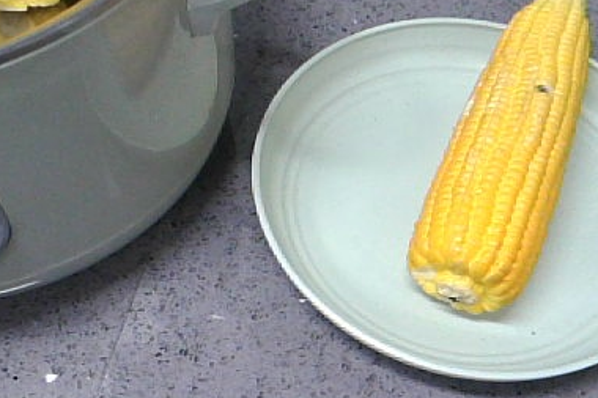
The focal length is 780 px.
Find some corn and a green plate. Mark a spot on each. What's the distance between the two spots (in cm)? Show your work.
Corn: pixel (477, 243), depth: about 30.5 cm
Green plate: pixel (354, 132), depth: about 37.7 cm
Gap in the image plane: about 7.3 cm
Depth gap = 37.7 - 30.5 = 7.2 cm
Total distance = sqrt(gap in the image plane^2 + depth gap^2) = sqrt(7.3^2 + 7.2^2) = 10.3 cm
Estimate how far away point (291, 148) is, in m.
0.363
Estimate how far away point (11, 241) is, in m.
0.275
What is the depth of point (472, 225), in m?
0.307
